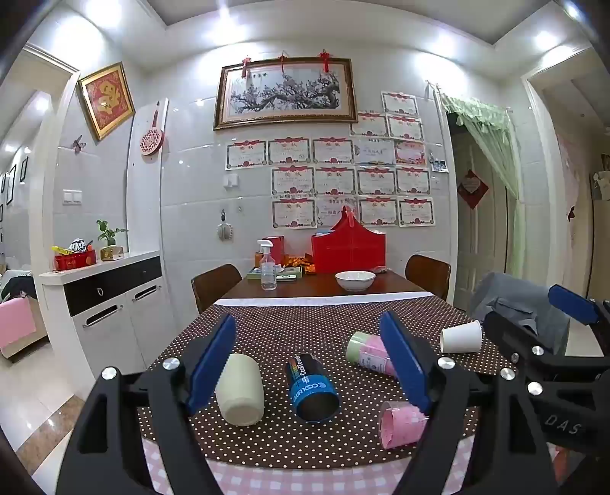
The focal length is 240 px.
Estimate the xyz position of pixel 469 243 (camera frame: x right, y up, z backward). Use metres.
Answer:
(1.796, 0.122, -2.139)

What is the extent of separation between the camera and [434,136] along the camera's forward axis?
1.41m

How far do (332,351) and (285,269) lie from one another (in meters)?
0.86

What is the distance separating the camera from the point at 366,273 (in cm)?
102.6

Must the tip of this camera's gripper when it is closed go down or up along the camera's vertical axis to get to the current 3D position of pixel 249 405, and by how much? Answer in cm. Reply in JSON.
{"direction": "down", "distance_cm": 17.1}

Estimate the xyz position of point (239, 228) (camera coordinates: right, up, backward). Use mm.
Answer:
(-440, 172, -1491)

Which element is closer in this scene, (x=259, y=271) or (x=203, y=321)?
(x=203, y=321)

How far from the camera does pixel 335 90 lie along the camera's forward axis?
135.1cm

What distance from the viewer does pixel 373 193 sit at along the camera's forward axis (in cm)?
146.9

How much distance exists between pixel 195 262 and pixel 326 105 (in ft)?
4.65

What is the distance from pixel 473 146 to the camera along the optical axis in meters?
1.85

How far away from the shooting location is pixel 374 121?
1397 millimetres

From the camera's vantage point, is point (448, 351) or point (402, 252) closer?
point (448, 351)

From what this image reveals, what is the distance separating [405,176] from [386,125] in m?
0.39

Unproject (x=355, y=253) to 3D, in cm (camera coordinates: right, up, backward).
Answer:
(27.5, 0.6, -130.3)

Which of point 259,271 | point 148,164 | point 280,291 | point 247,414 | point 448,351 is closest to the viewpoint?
point 247,414

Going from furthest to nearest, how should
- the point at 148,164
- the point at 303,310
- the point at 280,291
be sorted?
the point at 148,164
the point at 280,291
the point at 303,310

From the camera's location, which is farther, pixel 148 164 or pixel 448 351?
pixel 148 164

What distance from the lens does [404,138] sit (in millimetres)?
1413

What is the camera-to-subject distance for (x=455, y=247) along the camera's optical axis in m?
1.52

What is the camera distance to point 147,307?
1268mm

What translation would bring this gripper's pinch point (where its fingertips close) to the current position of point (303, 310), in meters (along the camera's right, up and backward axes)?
(-0.011, -0.148, -0.634)

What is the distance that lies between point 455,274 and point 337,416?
1.68 m

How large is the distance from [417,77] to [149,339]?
109.40 inches

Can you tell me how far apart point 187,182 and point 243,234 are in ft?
1.87

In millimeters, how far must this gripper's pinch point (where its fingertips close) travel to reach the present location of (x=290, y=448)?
248

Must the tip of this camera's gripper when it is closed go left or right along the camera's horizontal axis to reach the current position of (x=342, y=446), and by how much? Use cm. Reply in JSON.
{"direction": "right", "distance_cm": 4.8}
